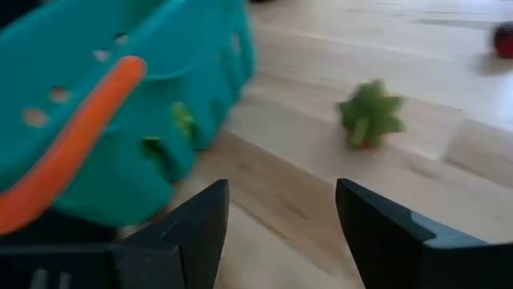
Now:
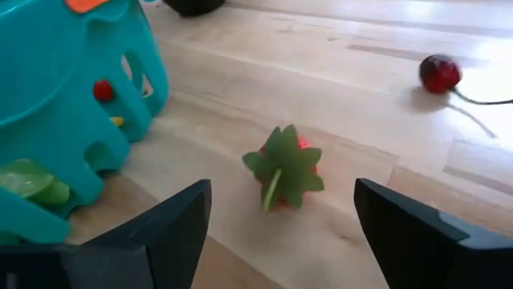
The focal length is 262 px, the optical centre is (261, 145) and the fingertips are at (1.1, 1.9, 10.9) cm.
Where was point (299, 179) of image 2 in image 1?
[381, 123]
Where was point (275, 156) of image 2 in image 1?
[361, 105]
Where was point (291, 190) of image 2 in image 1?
[373, 133]
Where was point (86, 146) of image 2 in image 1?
[211, 100]
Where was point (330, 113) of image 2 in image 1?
[402, 78]
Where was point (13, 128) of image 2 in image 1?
[180, 78]
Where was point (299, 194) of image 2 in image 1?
[380, 137]
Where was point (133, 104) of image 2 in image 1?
[237, 71]
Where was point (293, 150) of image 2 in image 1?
[376, 100]
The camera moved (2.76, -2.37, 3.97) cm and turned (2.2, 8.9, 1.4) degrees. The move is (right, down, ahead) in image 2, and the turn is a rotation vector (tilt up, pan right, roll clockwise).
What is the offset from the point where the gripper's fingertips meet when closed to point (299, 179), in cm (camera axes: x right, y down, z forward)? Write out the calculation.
Same point in image 1: (381, 123)
Lens distortion: small
Without the rotation = (381, 123) rotated by (-2.2, -8.9, -1.4) degrees = (334, 132)
Parallax in y = 132 − 179 = -47 px
Pixels from centre = 132 − 145 = -13 px
Depth = (focal length × move down − pixels from centre × move ahead) ÷ parallax = (262 × (-2.37) − (-13) × 3.97) ÷ (-47) = (-620.94 − (-51.61)) ÷ (-47) = -569.33 ÷ (-47) = 12.1 cm
Right of the camera = (x − centre x) × depth ÷ focal length = (299 − 261) × 12.1 ÷ 262 = 1.8 cm
Down from the camera = (y − centre y) × depth ÷ focal length = (179 − 145) × 12.1 ÷ 262 = 1.6 cm
Offset = (right, down, depth) − fingertips = (1.8, 1.6, 12.1) − (1.1, 1.9, 10.9) = (0.7, -0.3, 1.2) cm
Between the fingers? maybe
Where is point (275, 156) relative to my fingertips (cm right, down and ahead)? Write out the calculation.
Same point in image 1: (361, 105)
Lens distortion: small
Without the rotation = (361, 105) rotated by (-2.2, -8.9, -1.4) degrees = (315, 115)
Parallax in y = 115 − 156 = -41 px
Pixels from centre = 115 − 145 = -30 px
Depth = (focal length × move down − pixels from centre × move ahead) ÷ parallax = (262 × (-2.37) − (-30) × 3.97) ÷ (-41) = (-620.94 − (-119.1)) ÷ (-41) = -501.84 ÷ (-41) = 12.2 cm
Right of the camera = (x − centre x) × depth ÷ focal length = (275 − 261) × 12.2 ÷ 262 = 0.7 cm
Down from the camera = (y − centre y) × depth ÷ focal length = (156 − 145) × 12.2 ÷ 262 = 0.5 cm
Offset = (right, down, depth) − fingertips = (0.7, 0.5, 12.2) − (1.1, 1.9, 10.9) = (-0.4, -1.4, 1.3) cm
Between the fingers? no
